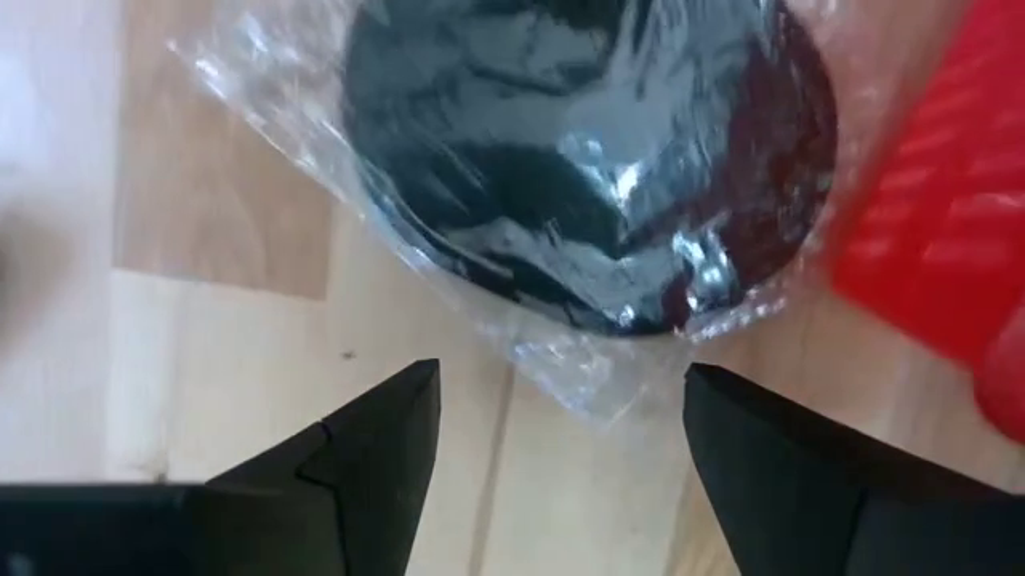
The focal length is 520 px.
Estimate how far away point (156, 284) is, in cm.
11.3
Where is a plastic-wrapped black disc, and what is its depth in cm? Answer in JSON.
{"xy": [593, 138], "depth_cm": 10.3}
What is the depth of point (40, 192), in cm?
10.9
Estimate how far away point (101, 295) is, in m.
0.113
